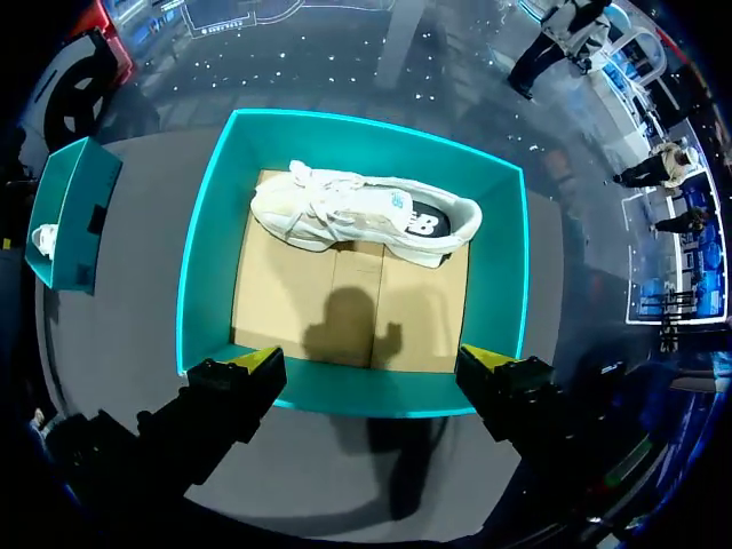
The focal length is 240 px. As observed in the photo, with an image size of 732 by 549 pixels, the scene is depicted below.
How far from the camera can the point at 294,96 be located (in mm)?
400

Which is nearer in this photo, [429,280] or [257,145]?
[257,145]

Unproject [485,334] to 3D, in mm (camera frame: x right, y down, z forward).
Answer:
(157, 98, 297)

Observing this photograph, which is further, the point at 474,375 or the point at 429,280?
the point at 429,280

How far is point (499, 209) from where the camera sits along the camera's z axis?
30.4 centimetres

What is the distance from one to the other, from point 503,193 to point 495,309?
15.9 cm

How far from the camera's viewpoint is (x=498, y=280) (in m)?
0.292

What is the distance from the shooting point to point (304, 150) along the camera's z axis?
11.35 inches

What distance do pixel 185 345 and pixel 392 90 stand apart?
0.586 m

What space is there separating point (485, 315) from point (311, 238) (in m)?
0.257

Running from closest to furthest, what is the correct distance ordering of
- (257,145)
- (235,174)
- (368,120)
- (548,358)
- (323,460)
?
1. (368,120)
2. (235,174)
3. (257,145)
4. (323,460)
5. (548,358)

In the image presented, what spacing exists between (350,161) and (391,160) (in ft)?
0.186

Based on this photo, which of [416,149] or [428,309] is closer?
[416,149]

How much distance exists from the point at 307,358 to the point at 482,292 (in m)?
0.270

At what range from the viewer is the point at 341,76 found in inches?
16.77

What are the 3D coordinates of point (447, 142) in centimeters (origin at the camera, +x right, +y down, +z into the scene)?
(8.7, -13.9, 24.4)

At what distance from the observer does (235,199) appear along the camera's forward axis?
27.2 cm

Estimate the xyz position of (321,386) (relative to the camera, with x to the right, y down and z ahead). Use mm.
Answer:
(-55, 136, 241)

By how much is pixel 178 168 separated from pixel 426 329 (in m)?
0.519

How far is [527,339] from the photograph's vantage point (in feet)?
1.275

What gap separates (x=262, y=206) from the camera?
0.275m

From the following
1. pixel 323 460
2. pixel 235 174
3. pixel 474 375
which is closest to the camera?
pixel 474 375

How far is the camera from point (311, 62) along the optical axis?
1.378 ft
